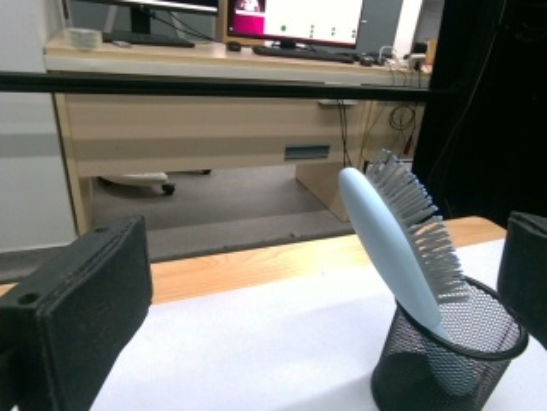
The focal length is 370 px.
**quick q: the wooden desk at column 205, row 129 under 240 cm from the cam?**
yep

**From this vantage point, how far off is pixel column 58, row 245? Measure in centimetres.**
136.0

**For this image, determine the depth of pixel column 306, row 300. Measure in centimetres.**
39.7

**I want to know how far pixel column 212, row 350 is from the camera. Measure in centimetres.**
33.0

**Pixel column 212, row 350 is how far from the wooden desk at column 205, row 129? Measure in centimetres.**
116.3

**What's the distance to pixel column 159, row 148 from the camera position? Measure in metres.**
1.373

